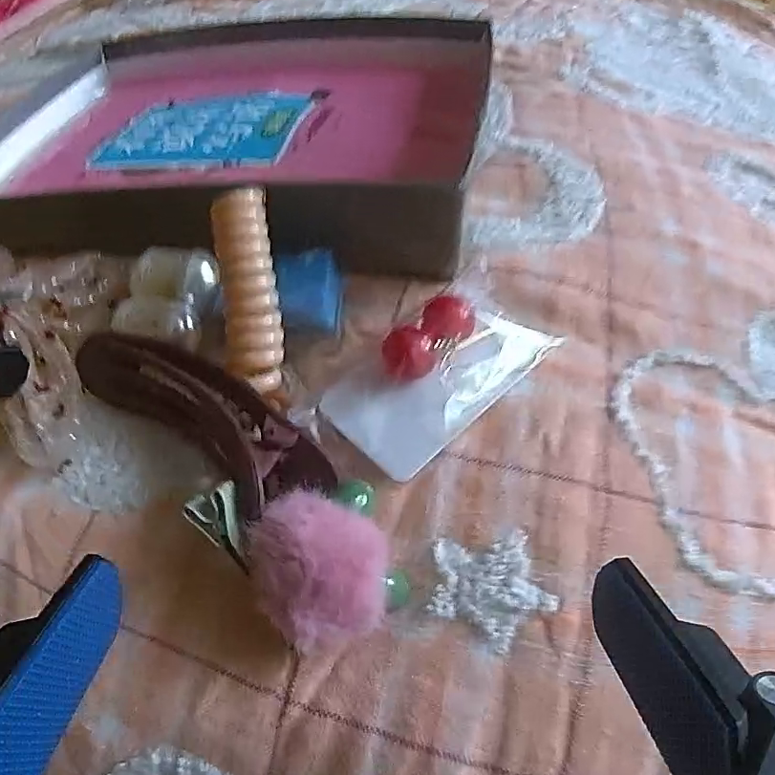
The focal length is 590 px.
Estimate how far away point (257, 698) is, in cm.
14.0
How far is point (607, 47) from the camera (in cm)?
38.0
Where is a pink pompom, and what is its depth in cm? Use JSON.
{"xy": [317, 556], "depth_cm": 13.1}
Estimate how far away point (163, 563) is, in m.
0.163
